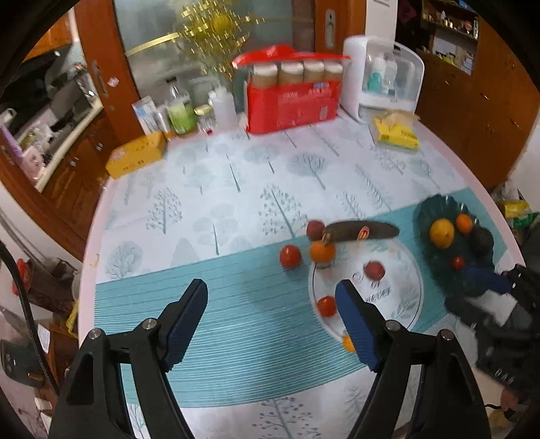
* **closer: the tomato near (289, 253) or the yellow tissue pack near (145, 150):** tomato
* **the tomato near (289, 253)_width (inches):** 1.3
